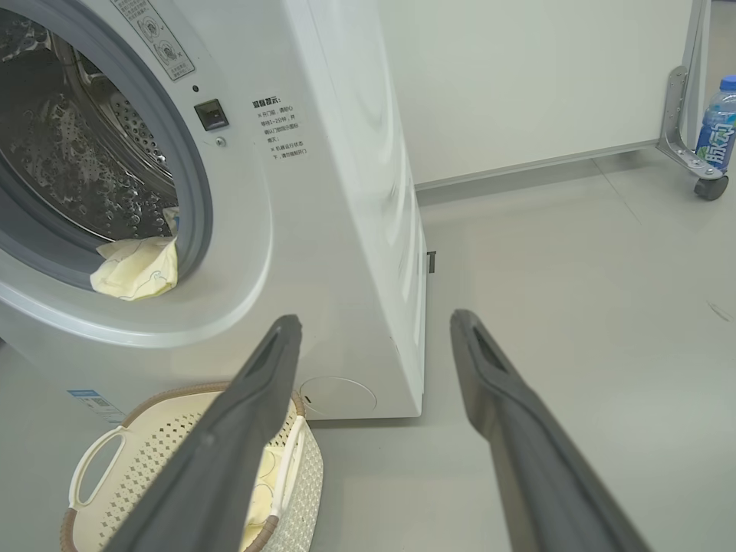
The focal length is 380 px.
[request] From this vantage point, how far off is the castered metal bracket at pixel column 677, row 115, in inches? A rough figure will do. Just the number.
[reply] 31
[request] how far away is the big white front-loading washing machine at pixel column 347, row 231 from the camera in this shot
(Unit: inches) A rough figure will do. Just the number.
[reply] 13
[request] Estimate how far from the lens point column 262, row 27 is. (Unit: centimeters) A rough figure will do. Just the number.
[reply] 25
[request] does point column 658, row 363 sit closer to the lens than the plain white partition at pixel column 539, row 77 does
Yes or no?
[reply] Yes.
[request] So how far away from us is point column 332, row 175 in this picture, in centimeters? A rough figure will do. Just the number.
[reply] 31
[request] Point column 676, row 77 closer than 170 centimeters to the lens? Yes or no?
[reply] Yes.
